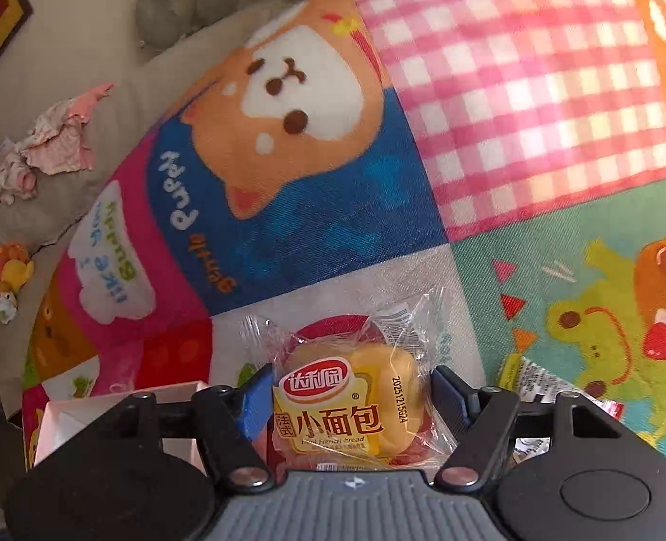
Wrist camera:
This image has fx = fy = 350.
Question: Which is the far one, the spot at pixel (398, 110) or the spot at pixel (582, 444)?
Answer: spot at pixel (398, 110)

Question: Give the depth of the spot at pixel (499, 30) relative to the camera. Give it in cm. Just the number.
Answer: 16.5

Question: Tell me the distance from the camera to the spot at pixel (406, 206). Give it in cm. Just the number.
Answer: 21.9

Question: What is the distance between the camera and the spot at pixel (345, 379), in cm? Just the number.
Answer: 12.7

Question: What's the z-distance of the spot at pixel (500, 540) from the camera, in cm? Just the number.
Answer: 3.6

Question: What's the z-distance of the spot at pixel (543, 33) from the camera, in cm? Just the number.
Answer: 15.8

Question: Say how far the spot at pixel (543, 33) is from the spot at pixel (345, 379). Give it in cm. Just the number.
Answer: 23.1

